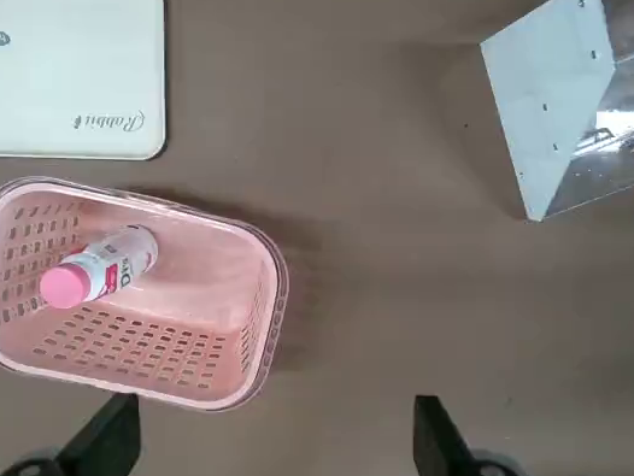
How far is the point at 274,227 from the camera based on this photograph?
0.62 metres

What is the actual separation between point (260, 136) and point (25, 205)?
0.28 m

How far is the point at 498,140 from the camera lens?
24.29 inches

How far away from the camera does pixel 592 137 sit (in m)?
0.49

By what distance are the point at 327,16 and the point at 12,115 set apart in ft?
1.34

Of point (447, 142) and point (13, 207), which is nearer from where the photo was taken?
point (13, 207)

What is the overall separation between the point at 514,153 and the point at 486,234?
11.0 cm

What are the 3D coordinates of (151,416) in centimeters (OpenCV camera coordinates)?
(-23.4, 25.2, 64.4)

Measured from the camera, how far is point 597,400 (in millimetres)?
682

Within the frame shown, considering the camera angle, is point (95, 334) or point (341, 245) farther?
point (341, 245)

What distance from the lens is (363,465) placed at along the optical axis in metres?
0.68

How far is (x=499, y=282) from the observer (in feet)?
2.12

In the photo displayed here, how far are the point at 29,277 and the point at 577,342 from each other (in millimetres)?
715

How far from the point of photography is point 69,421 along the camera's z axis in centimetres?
63.9

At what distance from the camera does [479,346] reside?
2.160 ft

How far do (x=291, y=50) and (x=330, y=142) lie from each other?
0.406ft

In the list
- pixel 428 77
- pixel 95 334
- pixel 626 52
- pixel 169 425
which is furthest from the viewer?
pixel 169 425

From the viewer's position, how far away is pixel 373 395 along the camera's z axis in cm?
66.0

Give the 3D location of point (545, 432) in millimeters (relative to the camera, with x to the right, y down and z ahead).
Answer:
(336, 286, 685)

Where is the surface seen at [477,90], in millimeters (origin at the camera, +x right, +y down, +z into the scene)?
(205, -188, 606)

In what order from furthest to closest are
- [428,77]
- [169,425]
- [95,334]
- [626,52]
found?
[169,425] → [428,77] → [95,334] → [626,52]

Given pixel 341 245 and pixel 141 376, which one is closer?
pixel 141 376

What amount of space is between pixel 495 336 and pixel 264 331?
0.37 meters
